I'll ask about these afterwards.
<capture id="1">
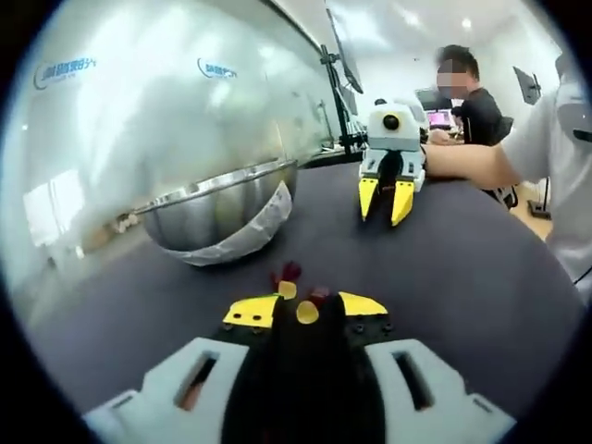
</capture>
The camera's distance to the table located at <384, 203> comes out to 10.7 in.
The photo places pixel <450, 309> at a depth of 3.5 in.
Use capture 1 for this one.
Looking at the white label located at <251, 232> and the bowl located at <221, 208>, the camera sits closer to the bowl.
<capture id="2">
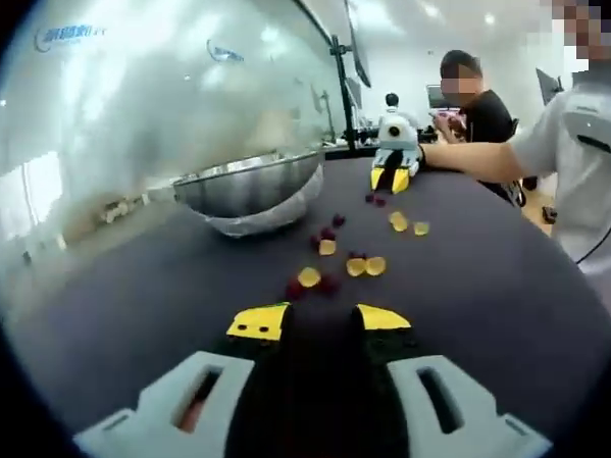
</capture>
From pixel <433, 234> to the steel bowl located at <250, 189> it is 7.5 in.
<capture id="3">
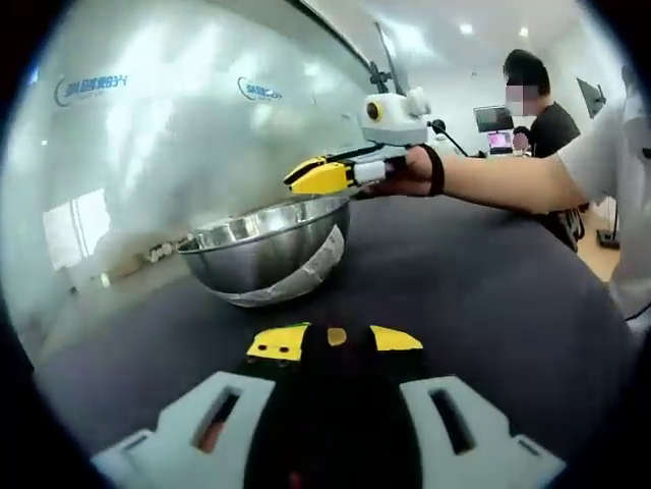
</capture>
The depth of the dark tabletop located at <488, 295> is 6.0 in.
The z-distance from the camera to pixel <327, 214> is 6.8 in.
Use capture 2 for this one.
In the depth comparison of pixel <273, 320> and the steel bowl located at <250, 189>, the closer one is pixel <273, 320>.
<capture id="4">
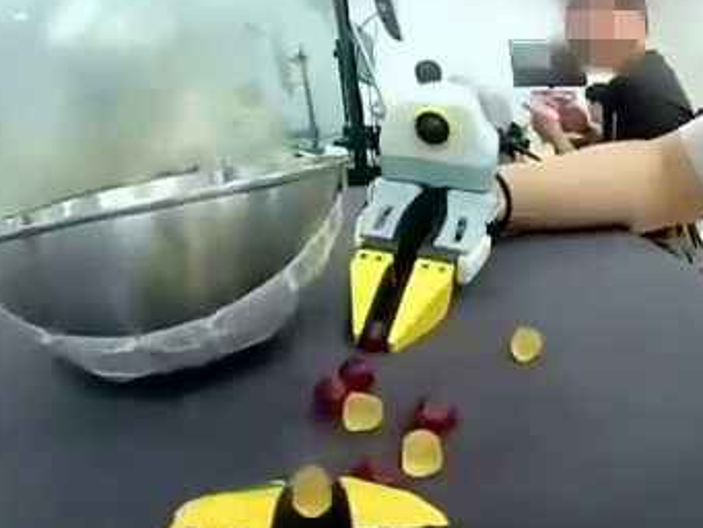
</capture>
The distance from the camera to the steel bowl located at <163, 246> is 5.1 in.
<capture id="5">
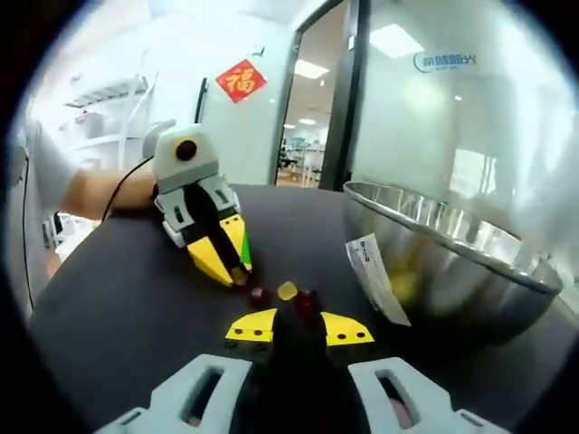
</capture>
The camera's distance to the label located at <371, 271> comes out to 3.4 in.
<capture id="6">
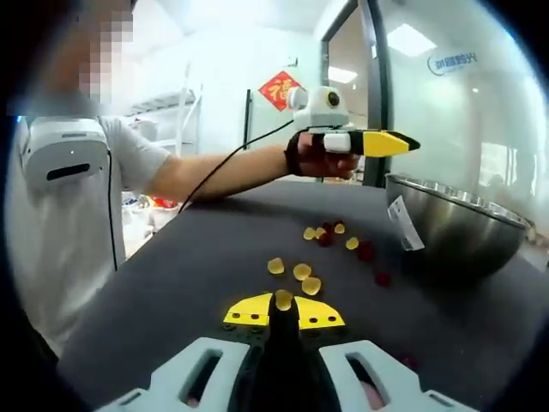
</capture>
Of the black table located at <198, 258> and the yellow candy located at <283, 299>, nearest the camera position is the yellow candy.
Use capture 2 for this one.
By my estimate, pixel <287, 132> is 49.9 in from the camera.
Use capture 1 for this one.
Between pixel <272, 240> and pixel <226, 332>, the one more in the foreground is pixel <226, 332>.
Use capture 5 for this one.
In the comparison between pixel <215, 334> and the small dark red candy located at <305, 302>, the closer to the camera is pixel <215, 334>.
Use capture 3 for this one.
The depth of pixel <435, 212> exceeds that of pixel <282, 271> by 11.0 in.
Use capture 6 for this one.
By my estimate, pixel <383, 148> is 6.2 in from the camera.
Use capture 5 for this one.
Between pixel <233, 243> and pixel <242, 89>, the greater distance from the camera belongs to pixel <242, 89>.
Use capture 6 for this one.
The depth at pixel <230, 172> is 12.2 in.
